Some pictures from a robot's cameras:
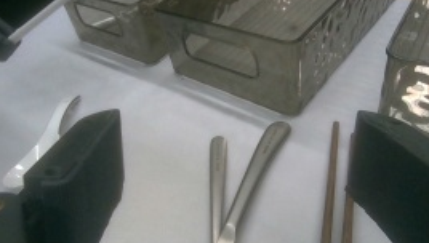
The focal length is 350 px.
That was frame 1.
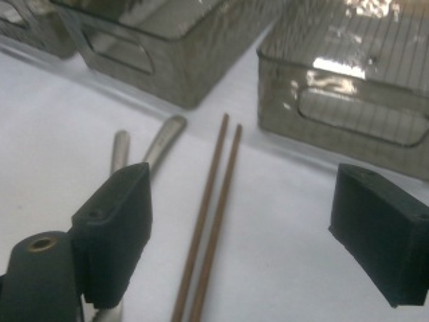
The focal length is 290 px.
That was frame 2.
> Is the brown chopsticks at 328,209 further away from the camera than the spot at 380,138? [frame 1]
yep
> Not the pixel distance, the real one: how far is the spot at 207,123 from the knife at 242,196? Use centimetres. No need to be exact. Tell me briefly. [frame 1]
9 centimeters or so.
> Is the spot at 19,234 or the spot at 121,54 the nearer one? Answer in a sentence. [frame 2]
The spot at 19,234 is closer.
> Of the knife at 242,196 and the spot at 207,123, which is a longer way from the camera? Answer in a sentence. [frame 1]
The spot at 207,123 is the more distant one.
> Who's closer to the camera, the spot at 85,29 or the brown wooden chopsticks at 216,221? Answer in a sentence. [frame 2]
The nearer one is the brown wooden chopsticks at 216,221.
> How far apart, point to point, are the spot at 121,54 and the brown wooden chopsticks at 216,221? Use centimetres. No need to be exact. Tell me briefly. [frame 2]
About 18 centimeters, straight-line.
